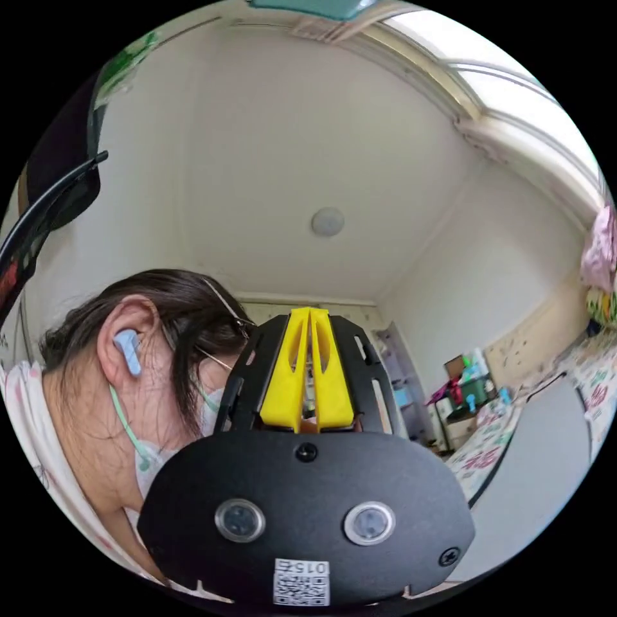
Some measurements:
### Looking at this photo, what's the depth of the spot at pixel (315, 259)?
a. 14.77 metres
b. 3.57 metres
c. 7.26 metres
b.

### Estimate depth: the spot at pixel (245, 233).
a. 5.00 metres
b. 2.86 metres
b.

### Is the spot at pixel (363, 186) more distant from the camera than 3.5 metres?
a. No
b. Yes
a.

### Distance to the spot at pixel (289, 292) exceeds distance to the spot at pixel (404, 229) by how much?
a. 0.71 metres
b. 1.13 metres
b.

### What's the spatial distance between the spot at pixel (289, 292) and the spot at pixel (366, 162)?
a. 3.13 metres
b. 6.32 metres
a.

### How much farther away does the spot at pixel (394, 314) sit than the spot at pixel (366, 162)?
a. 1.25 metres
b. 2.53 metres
b.

